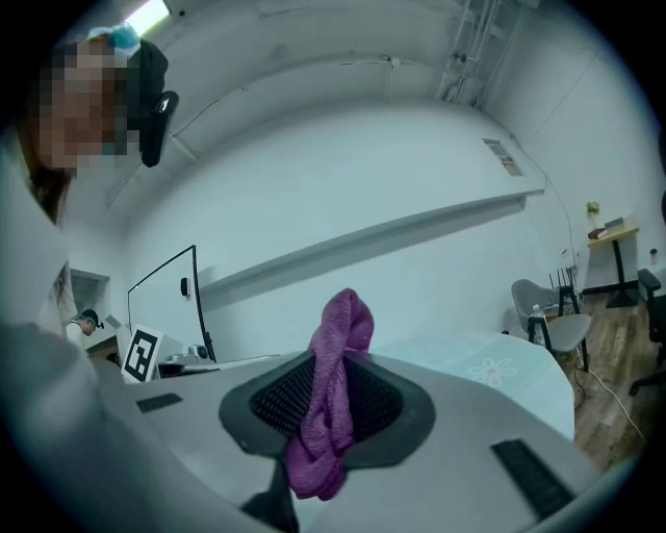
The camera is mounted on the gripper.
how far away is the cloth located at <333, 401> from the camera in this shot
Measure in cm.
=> From where the picture was taken, the cloth located at <333, 401> is about 8.2cm away.
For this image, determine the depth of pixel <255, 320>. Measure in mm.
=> The depth of pixel <255, 320> is 989mm.
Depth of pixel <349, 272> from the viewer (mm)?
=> The depth of pixel <349, 272> is 1004mm.
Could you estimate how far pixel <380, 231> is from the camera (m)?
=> Along the camera's viewing axis, pixel <380, 231> is 1.010m out.
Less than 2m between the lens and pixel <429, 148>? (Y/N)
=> Y
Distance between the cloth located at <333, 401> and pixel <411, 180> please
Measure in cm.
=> The distance separating the cloth located at <333, 401> and pixel <411, 180> is roughly 125.4cm.
